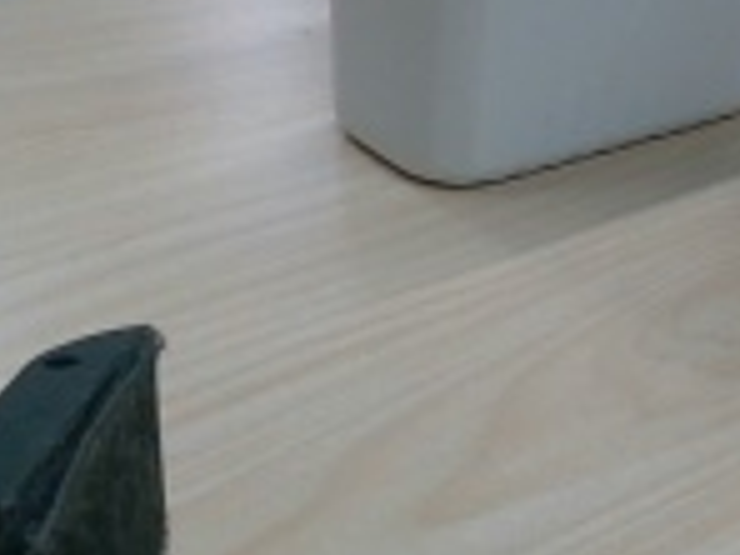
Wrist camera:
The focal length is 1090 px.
The spot at x=672, y=537 vs the spot at x=17, y=532: is the first one nearer the camera?
=> No.
The spot at x=272, y=187 vs the spot at x=132, y=47: is the first one nearer the camera?
=> Yes.
The spot at x=642, y=112 vs the spot at x=177, y=307: is the first one nearer the camera?
=> No.
dist the spot at x=542, y=172 to the spot at x=132, y=47?
=> ~172 mm.
Quick one: depth of the spot at x=542, y=172?
=> ~317 mm.
Next, the distance between the spot at x=177, y=307 and the spot at x=272, y=187.
=> ~65 mm.
